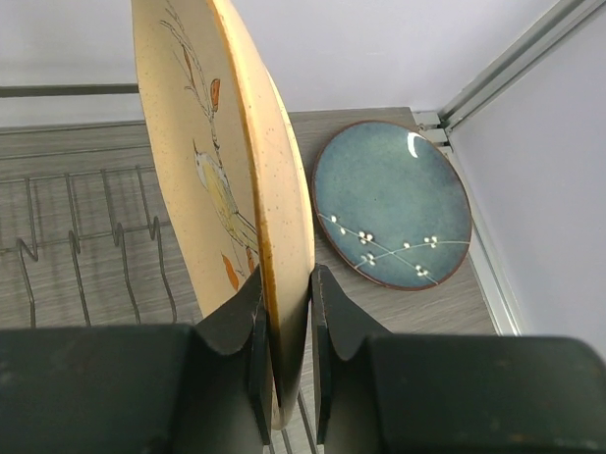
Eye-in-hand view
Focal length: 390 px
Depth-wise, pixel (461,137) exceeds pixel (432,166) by 3.6 inches.
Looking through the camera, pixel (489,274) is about 20.5 inches away.
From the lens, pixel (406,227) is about 18.0 inches away.
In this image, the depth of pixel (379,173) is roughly 18.6 inches.
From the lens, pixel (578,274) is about 18.4 inches away.
